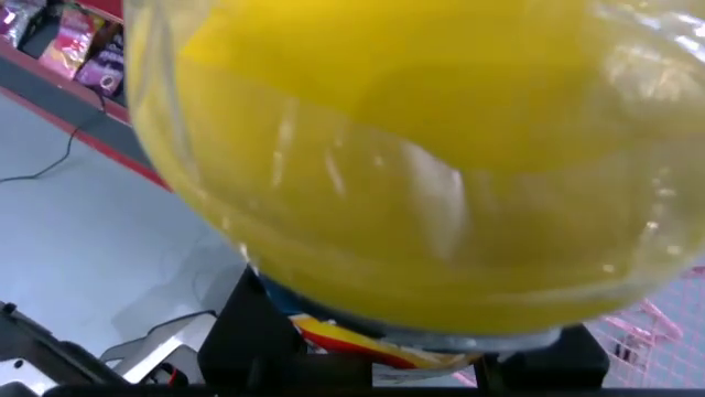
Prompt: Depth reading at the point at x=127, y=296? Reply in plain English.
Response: From the look of it, the point at x=127, y=296 is 3.8 feet from the camera.

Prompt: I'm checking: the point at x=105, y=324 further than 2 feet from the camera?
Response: Yes

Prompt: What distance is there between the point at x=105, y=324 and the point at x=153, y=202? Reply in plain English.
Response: Measured in 3D, the distance from the point at x=105, y=324 to the point at x=153, y=202 is 1.3 feet.

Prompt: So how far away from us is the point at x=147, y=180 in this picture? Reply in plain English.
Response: The z-distance from the camera to the point at x=147, y=180 is 4.2 feet.

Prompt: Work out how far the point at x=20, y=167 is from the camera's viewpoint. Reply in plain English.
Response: The photo places the point at x=20, y=167 at a depth of 4.4 feet.

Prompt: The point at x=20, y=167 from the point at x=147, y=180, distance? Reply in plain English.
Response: The segment joining the point at x=20, y=167 and the point at x=147, y=180 has a length of 1.6 feet.

